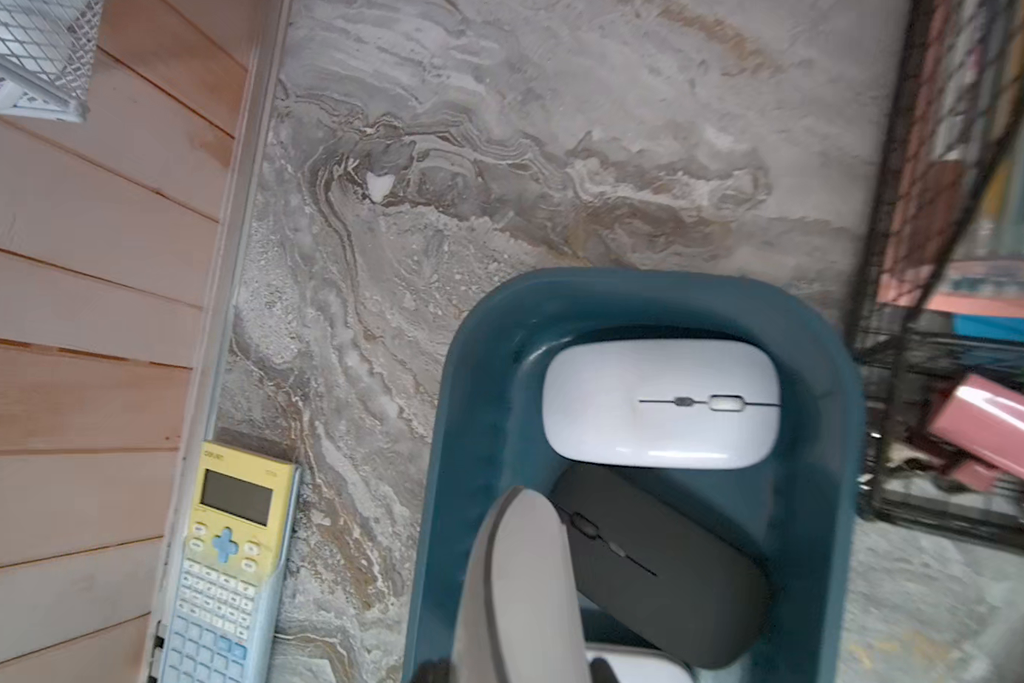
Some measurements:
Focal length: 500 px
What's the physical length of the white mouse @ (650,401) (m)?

0.108 m

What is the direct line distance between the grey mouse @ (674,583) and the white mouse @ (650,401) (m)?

0.078 m

